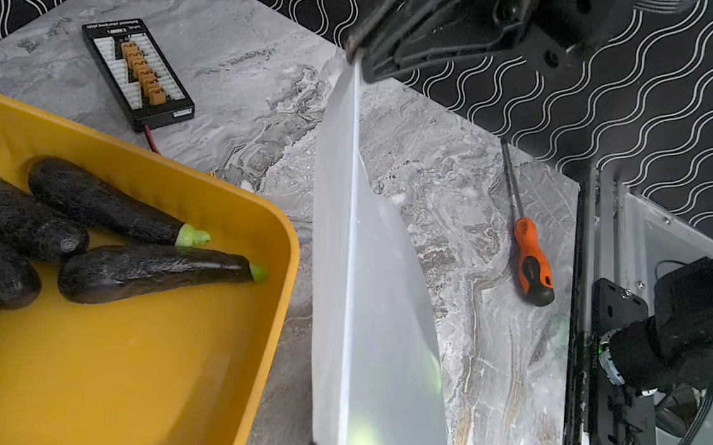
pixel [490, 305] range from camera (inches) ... 18.8
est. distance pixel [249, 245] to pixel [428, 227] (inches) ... 8.6
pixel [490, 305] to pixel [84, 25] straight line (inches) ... 21.3
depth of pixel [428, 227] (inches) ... 20.0
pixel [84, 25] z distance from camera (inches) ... 18.6
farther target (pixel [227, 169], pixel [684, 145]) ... pixel [684, 145]
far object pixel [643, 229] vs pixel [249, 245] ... pixel [643, 229]
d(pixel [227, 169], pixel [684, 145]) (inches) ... 23.7
